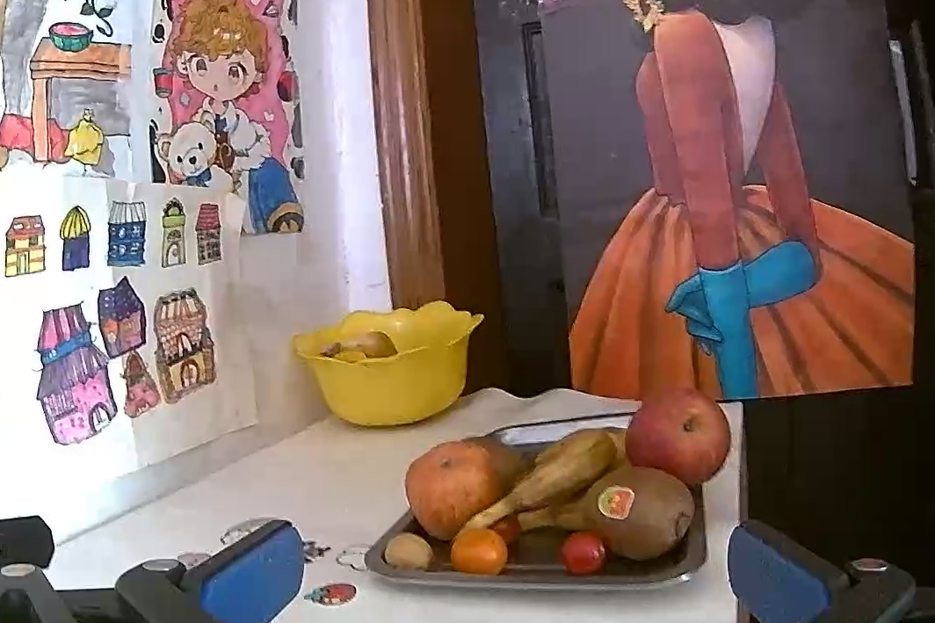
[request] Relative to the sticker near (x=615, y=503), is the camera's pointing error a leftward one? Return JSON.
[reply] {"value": "yes"}
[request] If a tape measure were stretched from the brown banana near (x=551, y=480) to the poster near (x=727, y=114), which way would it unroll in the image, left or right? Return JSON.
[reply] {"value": "right"}
